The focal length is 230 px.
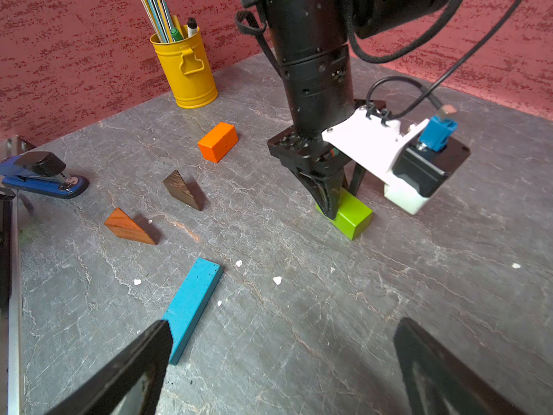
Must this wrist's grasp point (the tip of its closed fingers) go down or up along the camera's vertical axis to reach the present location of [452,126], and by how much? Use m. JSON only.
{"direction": "up", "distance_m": 0.097}

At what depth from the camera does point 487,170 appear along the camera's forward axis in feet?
1.010

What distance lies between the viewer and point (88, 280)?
0.900 ft

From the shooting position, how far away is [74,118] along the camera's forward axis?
0.541 metres

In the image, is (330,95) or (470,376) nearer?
(470,376)

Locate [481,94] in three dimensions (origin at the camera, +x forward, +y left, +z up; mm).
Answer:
(433, -391, 200)

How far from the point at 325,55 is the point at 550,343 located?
0.939 feet

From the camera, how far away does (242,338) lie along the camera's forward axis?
0.724 feet

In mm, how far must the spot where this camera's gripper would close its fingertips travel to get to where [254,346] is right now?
140

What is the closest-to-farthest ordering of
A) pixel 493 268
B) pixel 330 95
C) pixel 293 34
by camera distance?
pixel 293 34, pixel 330 95, pixel 493 268

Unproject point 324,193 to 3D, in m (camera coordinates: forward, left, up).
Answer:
(0.232, -0.049, 0.013)

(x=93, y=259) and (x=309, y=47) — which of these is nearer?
(x=309, y=47)

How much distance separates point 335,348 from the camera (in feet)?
0.682

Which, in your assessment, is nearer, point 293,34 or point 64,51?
point 293,34

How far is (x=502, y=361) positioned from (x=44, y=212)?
1.849ft

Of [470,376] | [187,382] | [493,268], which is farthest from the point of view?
[493,268]

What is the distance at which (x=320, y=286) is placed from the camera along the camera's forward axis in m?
0.241

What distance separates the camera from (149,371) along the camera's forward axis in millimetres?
83

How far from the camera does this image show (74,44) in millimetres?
474

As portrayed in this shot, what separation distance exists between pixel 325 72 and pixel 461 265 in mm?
225

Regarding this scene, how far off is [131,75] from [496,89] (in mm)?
767

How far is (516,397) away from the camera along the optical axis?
176 millimetres

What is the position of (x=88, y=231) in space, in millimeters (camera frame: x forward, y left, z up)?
(319, 253, -30)

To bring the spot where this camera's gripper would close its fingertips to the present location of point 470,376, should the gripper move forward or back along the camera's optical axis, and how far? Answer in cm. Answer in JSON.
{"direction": "back", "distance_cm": 2.8}

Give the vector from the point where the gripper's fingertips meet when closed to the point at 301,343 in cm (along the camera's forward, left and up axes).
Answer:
(11.7, -2.1, -6.6)

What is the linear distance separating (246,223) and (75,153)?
1.249 feet

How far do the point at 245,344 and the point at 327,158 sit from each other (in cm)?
17.4
